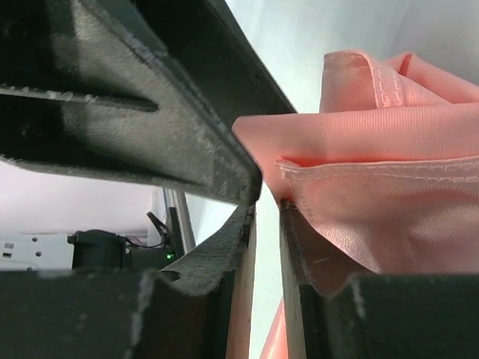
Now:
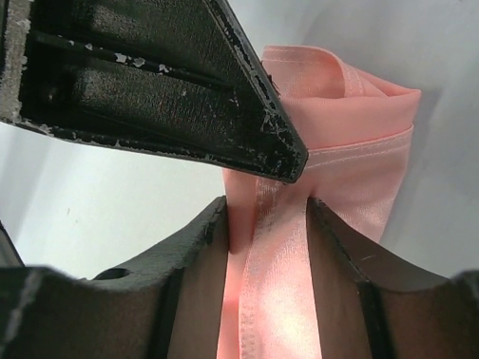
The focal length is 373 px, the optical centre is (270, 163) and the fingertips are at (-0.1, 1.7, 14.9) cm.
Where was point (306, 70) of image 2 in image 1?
[343, 80]
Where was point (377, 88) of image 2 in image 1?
[437, 95]
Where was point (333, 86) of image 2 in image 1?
[370, 97]
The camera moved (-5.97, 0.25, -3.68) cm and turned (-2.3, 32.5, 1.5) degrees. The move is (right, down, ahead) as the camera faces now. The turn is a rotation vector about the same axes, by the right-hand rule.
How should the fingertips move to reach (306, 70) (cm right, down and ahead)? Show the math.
In image 1: (343, 80)
Lens distortion: small
Corrected for the turn = (343, 80) rotated by (2.3, -32.5, -1.5) degrees = (121, 60)
Disparity in x = 121 - 306 = -185 px
Pixels from centre = 121 - 270 = -149 px
Depth = (focal length * move right - pixels from centre * move ahead) / disparity = (373 * (-5.97) - (-149) * (-3.68)) / (-185) = (-2226.81 - 548.32) / (-185) = -2775.13 / (-185) = 15.0 cm
Right of the camera = (x - centre x) * depth / focal length = (306 - 270) * 15.0 / 373 = 1.4 cm
Down from the camera = (y - centre y) * depth / focal length = (70 - 163) * 15.0 / 373 = -3.7 cm
From the fingertips = (right, down, depth) - fingertips = (1.4, -3.7, 15.0) - (-0.1, 1.7, 14.9) = (1.5, -5.4, 0.1) cm
Is that point where the fingertips would close? no
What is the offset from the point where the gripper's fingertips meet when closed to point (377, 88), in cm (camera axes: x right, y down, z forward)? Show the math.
In image 1: (437, 95)
Lens distortion: small
Corrected for the turn = (437, 95) rotated by (2.3, -32.5, -1.5) degrees = (214, 84)
Disparity in x = 214 - 377 = -163 px
Pixels from centre = 214 - 270 = -56 px
Depth = (focal length * move right - pixels from centre * move ahead) / disparity = (373 * (-5.97) - (-56) * (-3.68)) / (-163) = (-2226.81 - 206.08) / (-163) = -2432.89 / (-163) = 14.9 cm
Right of the camera = (x - centre x) * depth / focal length = (377 - 270) * 14.9 / 373 = 4.3 cm
Down from the camera = (y - centre y) * depth / focal length = (88 - 163) * 14.9 / 373 = -3.0 cm
From the fingertips = (right, down, depth) - fingertips = (4.3, -3.0, 14.9) - (-0.1, 1.7, 14.9) = (4.4, -4.7, 0.0) cm
Is that point where the fingertips would close? no
